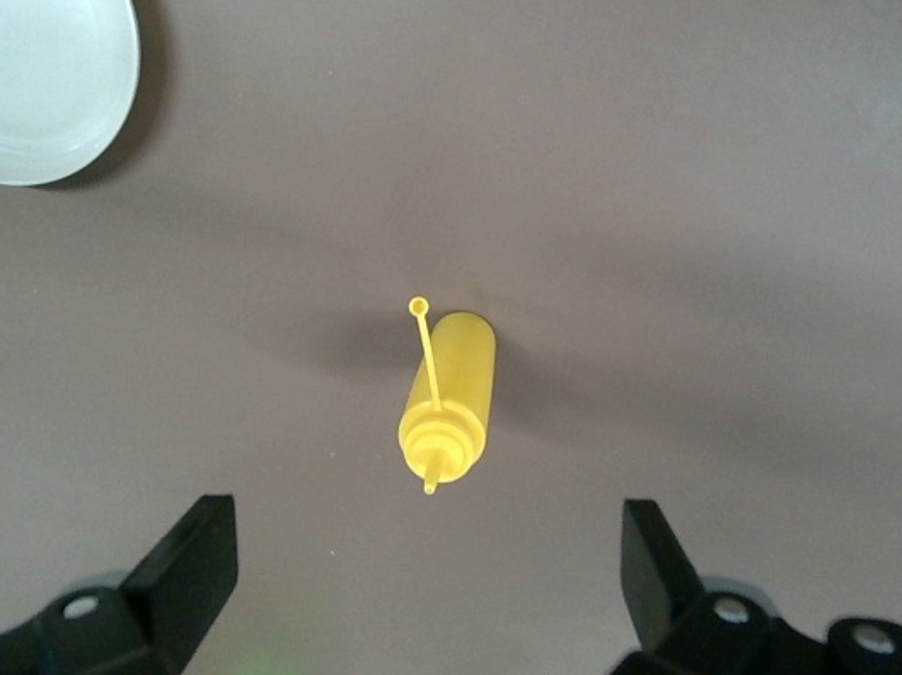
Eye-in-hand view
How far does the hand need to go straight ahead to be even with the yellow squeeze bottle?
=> 7.1 inches
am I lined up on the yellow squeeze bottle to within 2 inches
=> Yes
